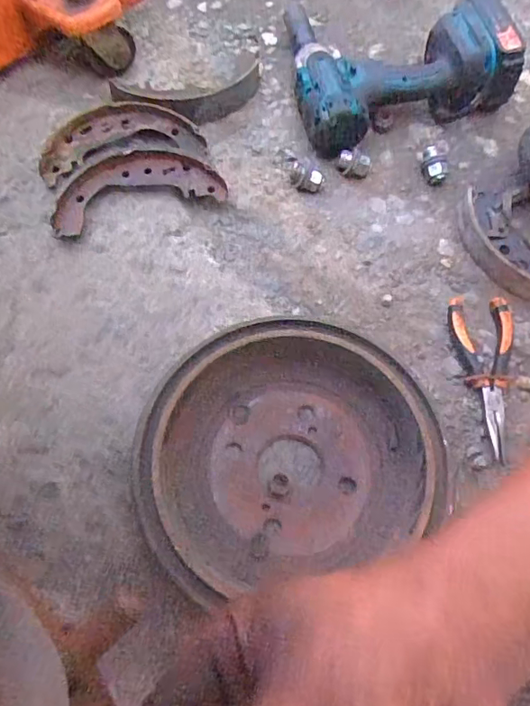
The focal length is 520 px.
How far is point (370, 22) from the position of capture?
2.196 ft

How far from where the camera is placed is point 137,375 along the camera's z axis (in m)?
0.480

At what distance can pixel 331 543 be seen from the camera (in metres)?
0.417

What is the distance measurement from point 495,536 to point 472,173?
1.593 feet

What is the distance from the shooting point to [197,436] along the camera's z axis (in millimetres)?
445

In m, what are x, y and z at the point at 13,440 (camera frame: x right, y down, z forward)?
(-0.225, 0.079, 0.467)

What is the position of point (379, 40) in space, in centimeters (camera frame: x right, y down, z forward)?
(14.3, -39.0, 65.2)

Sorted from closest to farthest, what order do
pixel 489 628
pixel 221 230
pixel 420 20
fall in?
pixel 489 628 → pixel 221 230 → pixel 420 20

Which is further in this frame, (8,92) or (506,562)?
(8,92)

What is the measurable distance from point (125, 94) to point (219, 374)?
32.9 centimetres

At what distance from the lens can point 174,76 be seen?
0.626 metres

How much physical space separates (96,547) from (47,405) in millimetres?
134

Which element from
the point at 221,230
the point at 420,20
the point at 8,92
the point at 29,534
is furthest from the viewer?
the point at 420,20

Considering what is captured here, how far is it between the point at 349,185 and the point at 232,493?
34.8 cm

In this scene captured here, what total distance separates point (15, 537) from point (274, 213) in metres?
0.391

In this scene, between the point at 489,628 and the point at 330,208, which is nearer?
the point at 489,628

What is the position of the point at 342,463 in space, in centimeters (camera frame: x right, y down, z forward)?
(6.6, 9.5, 44.7)

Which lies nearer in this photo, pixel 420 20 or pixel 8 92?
pixel 8 92

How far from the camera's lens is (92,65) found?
0.593 metres

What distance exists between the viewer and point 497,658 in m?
0.165

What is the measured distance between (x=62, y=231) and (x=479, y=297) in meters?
0.418

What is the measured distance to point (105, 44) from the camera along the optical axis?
578 mm

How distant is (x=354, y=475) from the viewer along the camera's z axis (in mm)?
443
